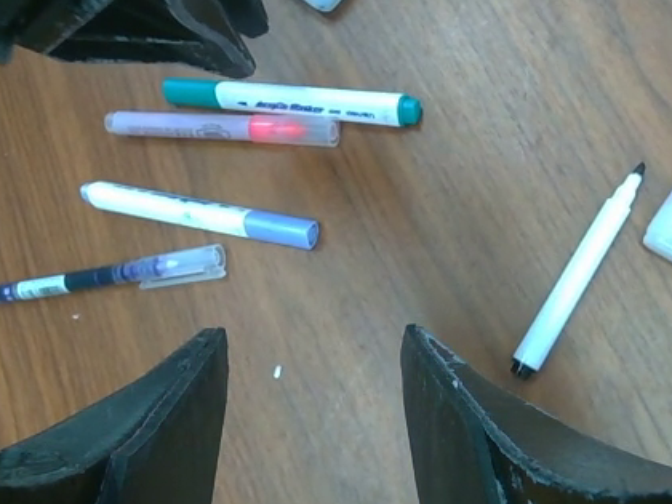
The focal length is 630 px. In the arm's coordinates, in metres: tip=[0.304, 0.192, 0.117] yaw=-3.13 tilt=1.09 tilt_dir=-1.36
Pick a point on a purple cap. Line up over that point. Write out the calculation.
Purple cap: at (271, 228)
Spot straight below the gripper: (406, 356)
Offset right in the picture ≈ -0.054 m
Offset up in the picture ≈ 0.054 m
Picture right, in the arm's axes = (cos(yaw), sin(yaw)) = (cos(-3.13), sin(-3.13)) = (-1.000, -0.012)
Picture up, in the arm's axes = (-sin(yaw), cos(yaw)) = (0.012, -1.000)
Move = offset right * picture right + offset up * picture up = -0.054 * (-1.000, -0.012) + 0.054 * (0.012, -1.000) = (0.055, -0.053) m
New position = tip + move = (0.304, 0.192) + (0.055, -0.053) = (0.359, 0.139) m
Length of the move = sqrt(0.055^2 + (-0.053)^2) = 0.076 m
Lined up already (within 0.02 m)? 0.076 >= 0.02, so no
